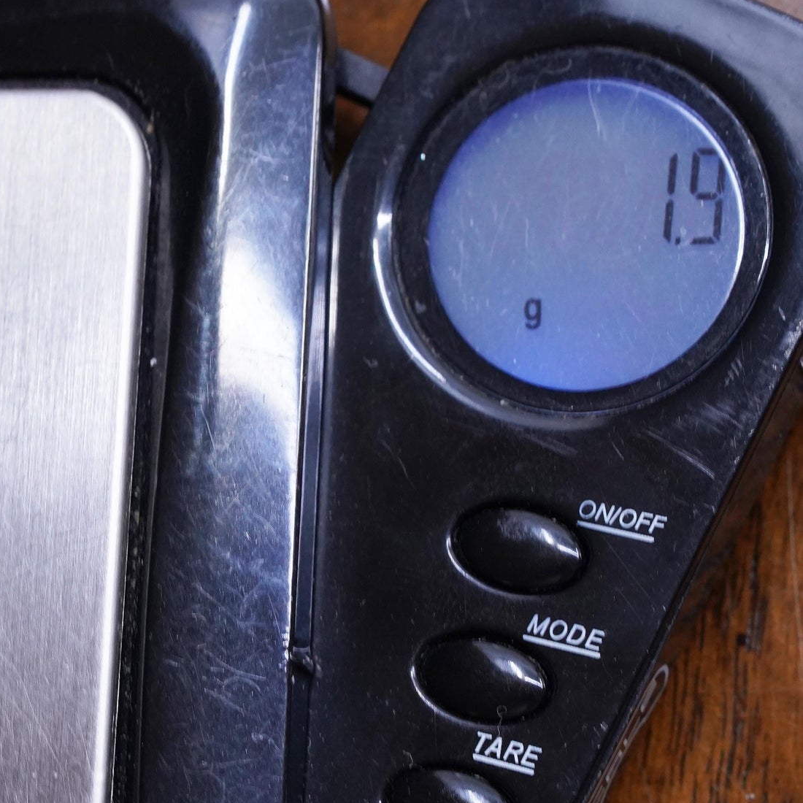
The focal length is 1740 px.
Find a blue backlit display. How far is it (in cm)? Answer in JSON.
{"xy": [586, 233], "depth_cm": 11.8}
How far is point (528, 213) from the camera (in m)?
0.12
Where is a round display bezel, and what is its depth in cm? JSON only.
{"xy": [471, 120], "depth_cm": 12.3}
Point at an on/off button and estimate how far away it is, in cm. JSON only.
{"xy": [517, 550], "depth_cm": 11.5}
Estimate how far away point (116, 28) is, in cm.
12.2
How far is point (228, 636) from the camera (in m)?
0.12
